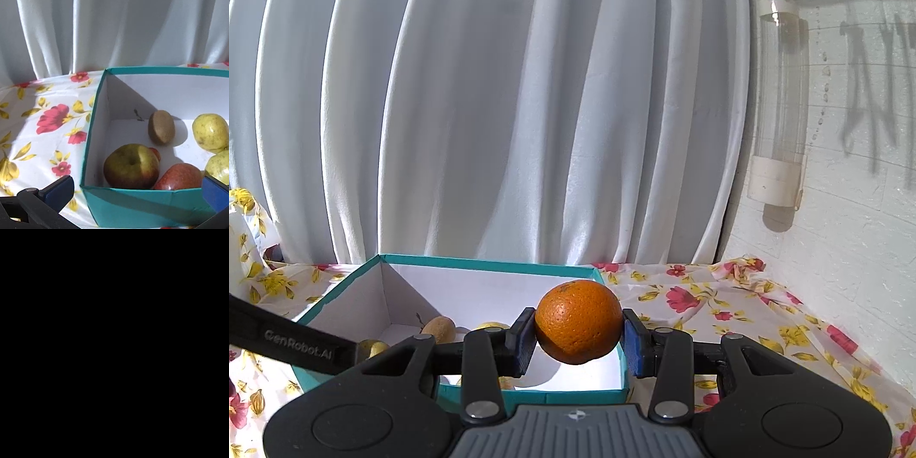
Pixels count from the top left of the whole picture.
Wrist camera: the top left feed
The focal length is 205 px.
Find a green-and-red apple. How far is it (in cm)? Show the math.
Position in the image: (132, 165)
Opposite edges: (103, 165), (159, 167)
Apparent span = sqrt((159 - 103)^2 + (167 - 165)^2) = 56 px
Physical span ≈ 6.7 cm
Distance from the camera = focal length * physical span / apparent span = 205 * 6.7 / 56 = 24.5 cm
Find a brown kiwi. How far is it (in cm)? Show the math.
Position in the image: (161, 126)
Opposite edges: (148, 128), (175, 128)
Apparent span = 175 - 148 = 27 px
Physical span ≈ 4.3 cm
Distance from the camera = focal length * physical span / apparent span = 205 * 4.3 / 27 = 32.6 cm
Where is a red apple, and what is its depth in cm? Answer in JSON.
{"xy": [178, 176], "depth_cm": 21.4}
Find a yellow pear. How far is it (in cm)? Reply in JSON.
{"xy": [210, 133], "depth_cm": 28.6}
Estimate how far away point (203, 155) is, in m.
0.316
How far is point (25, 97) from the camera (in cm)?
43.4
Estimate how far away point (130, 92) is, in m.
0.337
